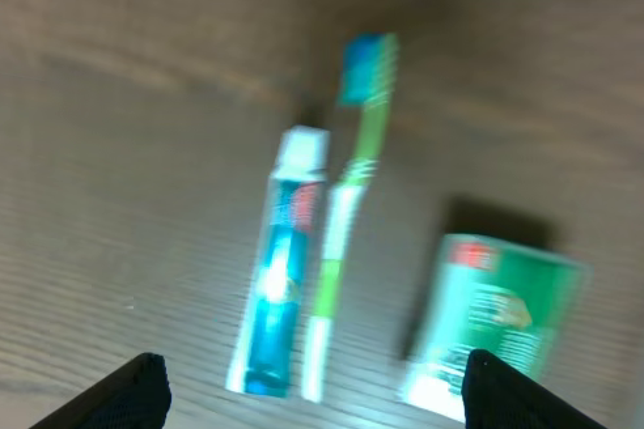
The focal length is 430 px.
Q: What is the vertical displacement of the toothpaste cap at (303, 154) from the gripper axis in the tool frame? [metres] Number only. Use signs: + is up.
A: 0.016
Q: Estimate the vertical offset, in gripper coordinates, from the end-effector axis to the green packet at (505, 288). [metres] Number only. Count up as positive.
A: -0.033
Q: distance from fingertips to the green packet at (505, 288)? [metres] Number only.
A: 0.123
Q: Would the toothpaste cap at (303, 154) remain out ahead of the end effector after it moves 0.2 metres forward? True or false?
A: False
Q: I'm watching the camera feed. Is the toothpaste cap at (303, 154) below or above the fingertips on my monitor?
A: Above
